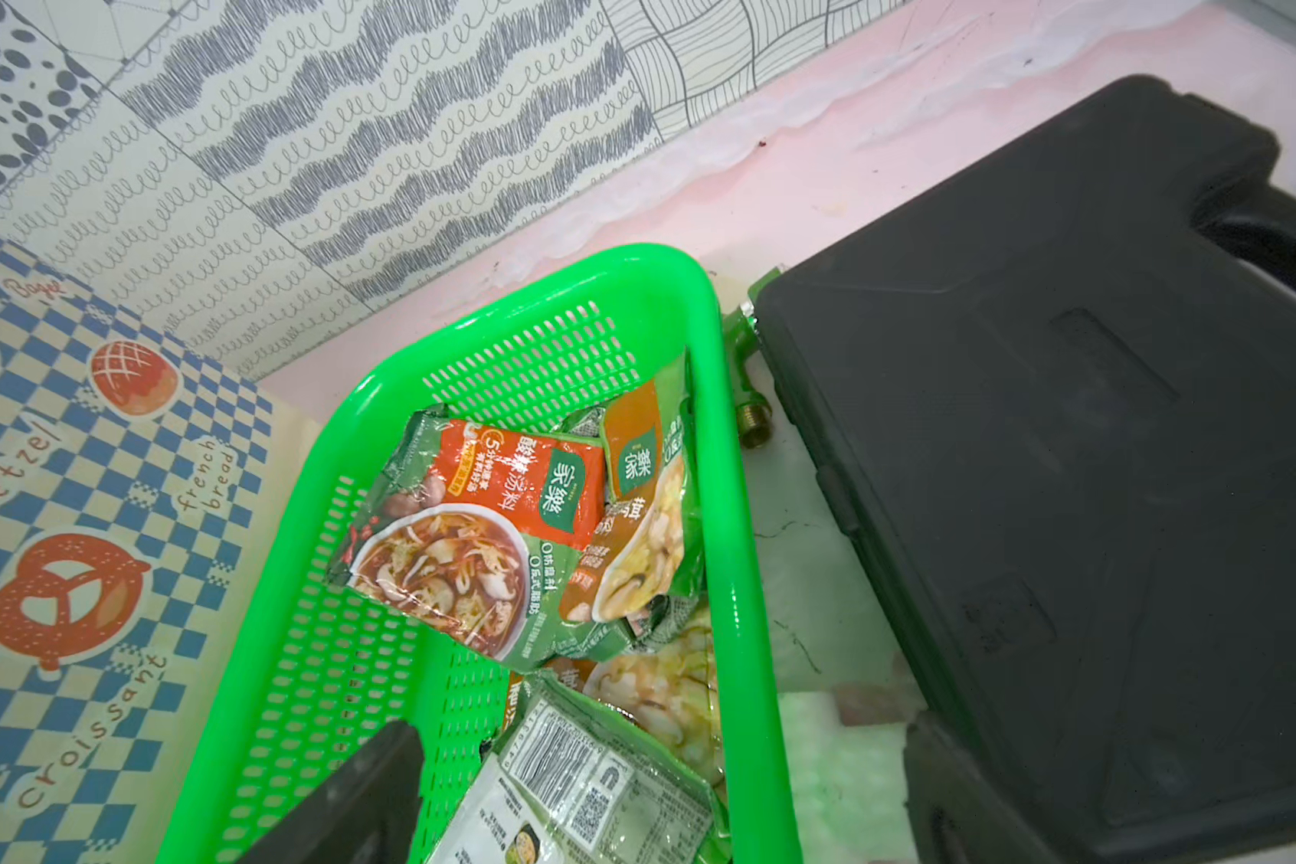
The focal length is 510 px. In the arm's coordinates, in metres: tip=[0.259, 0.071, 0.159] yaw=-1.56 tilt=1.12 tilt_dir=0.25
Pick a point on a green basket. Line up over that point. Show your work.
Green basket: at (337, 665)
Spot straight below the gripper: (744, 769)
Error right in the image: about -0.237 m
Error up in the image: about 0.054 m
Image right, in the arm's axes = (cos(yaw), sin(yaw)) = (cos(-1.56), sin(-1.56)) = (0.011, -1.000)
Image up, in the arm's axes = (-sin(yaw), cos(yaw)) = (1.000, 0.011)
Move = error right * image right + error up * image up = -0.237 * (0.011, -1.000) + 0.054 * (1.000, 0.011) = (0.051, 0.238) m
Goal = tip + move = (0.259, 0.071) + (0.051, 0.238) = (0.310, 0.309) m
Length of the move = sqrt(0.051^2 + 0.238^2) = 0.243 m
Lined up already (within 0.02 m)? 0.243 >= 0.02, so no
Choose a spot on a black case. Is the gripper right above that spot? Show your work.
Black case: at (1098, 429)
Spot straight below the gripper: (744, 769)
Error right in the image: about 0.114 m
Error up in the image: about 0.087 m
Image right, in the arm's axes = (cos(yaw), sin(yaw)) = (cos(-1.56), sin(-1.56)) = (0.011, -1.000)
Image up, in the arm's axes = (-sin(yaw), cos(yaw)) = (1.000, 0.011)
Move = error right * image right + error up * image up = 0.114 * (0.011, -1.000) + 0.087 * (1.000, 0.011) = (0.088, -0.113) m
Goal = tip + move = (0.259, 0.071) + (0.088, -0.113) = (0.347, -0.042) m
Length of the move = sqrt(0.088^2 + (-0.113)^2) = 0.143 m
Lined up (within 0.02 m)? 0.143 >= 0.02, so no
